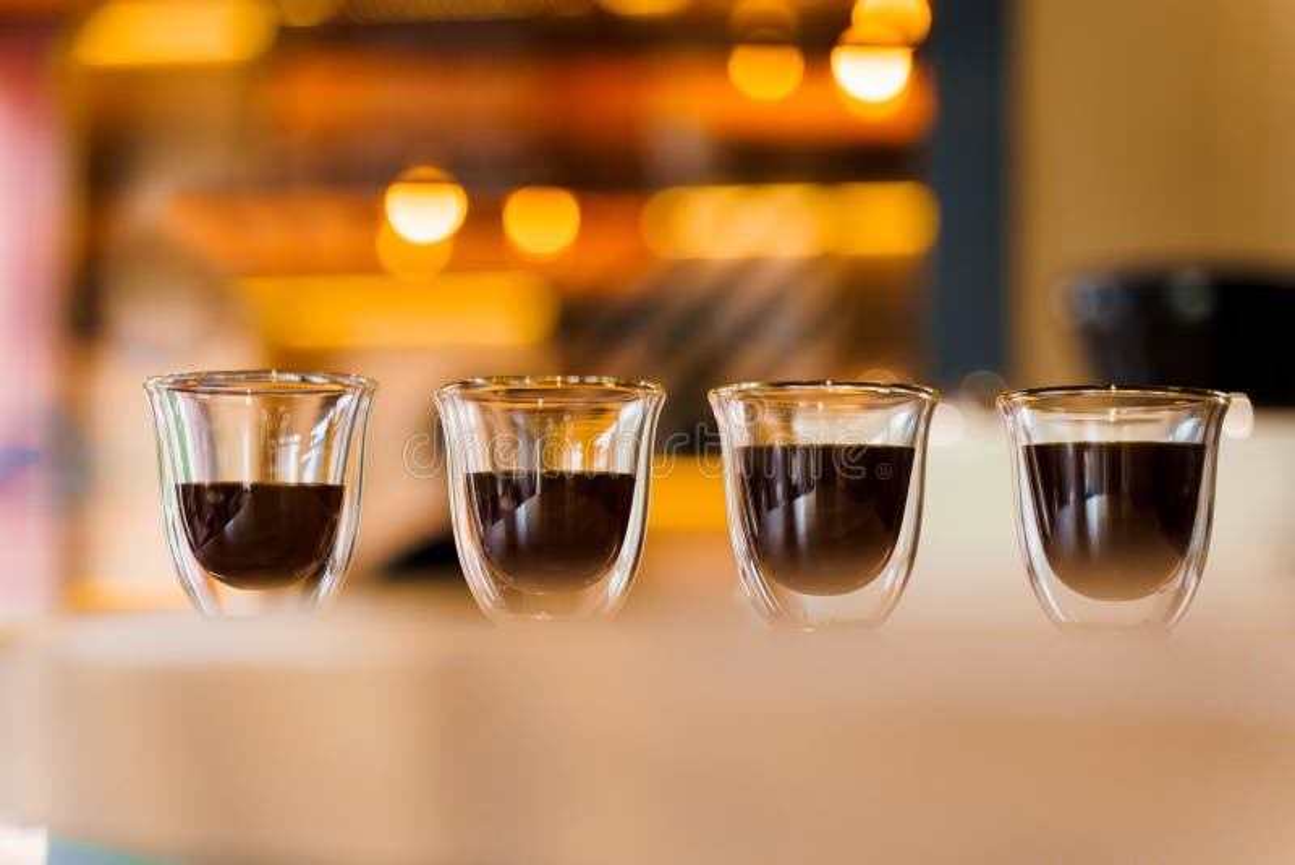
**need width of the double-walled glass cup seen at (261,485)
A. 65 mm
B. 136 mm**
A. 65 mm

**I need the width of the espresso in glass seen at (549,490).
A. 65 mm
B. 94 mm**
A. 65 mm

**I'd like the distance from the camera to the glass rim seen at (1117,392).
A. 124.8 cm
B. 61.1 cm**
B. 61.1 cm

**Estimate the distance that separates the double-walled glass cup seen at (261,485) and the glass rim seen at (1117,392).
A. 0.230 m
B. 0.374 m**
A. 0.230 m

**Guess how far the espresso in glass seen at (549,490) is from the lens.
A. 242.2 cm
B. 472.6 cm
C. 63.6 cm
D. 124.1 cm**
C. 63.6 cm

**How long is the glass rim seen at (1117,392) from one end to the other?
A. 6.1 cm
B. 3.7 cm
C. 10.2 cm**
A. 6.1 cm

